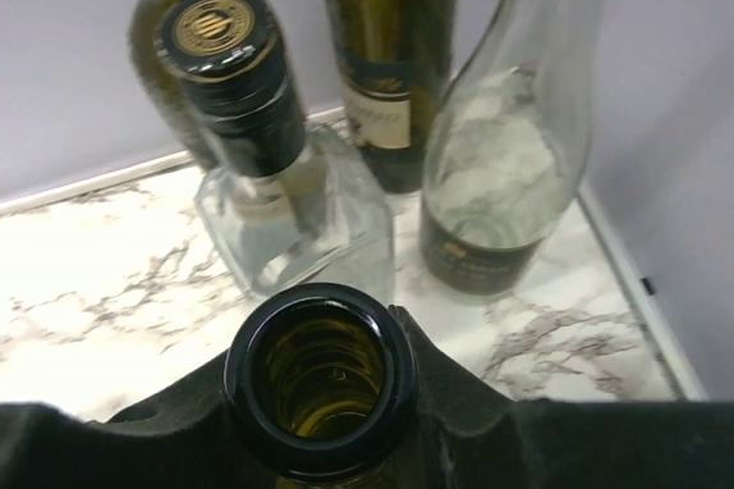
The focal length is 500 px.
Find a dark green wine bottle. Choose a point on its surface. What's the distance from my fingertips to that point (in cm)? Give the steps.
Where the fingertips would meet: pixel (342, 319), depth: about 14.9 cm
Dark green wine bottle: pixel (294, 348), depth: about 10.2 cm
Forward = object depth - fingertip depth = 10.2 - 14.9 = -4.7 cm
Right of the fingertips: about -0.8 cm
Down from the fingertips: about 0.0 cm
Distance = sqrt(forward^2 + right^2 + down^2) = sqrt((-4.7)^2 + (-0.8)^2 + 0.0^2) = 4.8 cm
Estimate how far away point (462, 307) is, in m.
0.37
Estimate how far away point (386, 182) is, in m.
0.40
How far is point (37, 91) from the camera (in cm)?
36.3
